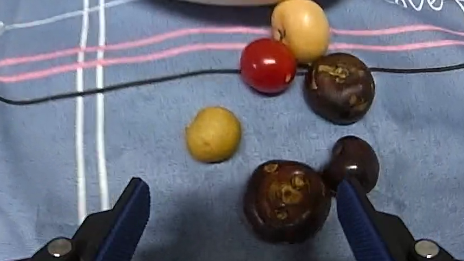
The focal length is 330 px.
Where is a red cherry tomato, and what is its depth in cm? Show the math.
Pixel: (267, 63)
Endpoints: (240, 66), (296, 66)
Span in pixels = 296 - 240 = 56 px
True span ~ 3.1 cm
Depth = focal length * true span / span in pixels = 330 * 3.1 / 56 = 18.3 cm
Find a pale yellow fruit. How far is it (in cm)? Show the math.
Pixel: (213, 136)
Endpoints: (185, 134), (241, 134)
Span in pixels = 241 - 185 = 56 px
True span ~ 2.8 cm
Depth = focal length * true span / span in pixels = 330 * 2.8 / 56 = 16.5 cm
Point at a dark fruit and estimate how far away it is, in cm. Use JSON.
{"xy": [285, 202], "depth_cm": 14.5}
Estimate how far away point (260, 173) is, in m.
0.157
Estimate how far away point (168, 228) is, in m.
0.153
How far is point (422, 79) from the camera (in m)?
0.207
